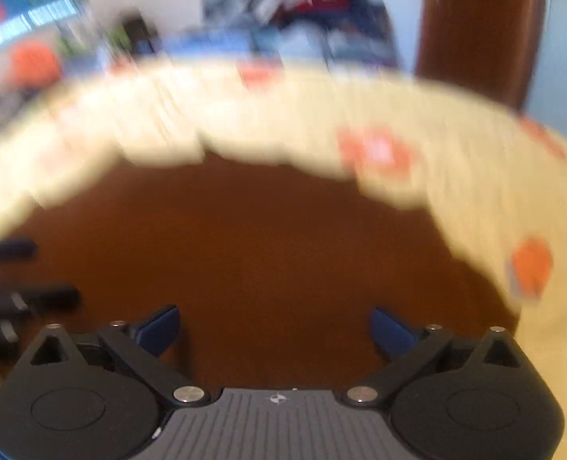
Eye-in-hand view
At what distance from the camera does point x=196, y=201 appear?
About 24.6cm

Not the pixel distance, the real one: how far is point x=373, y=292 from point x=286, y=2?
About 190.4cm

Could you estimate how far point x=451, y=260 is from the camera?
About 19.8cm

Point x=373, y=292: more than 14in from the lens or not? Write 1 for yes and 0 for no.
0

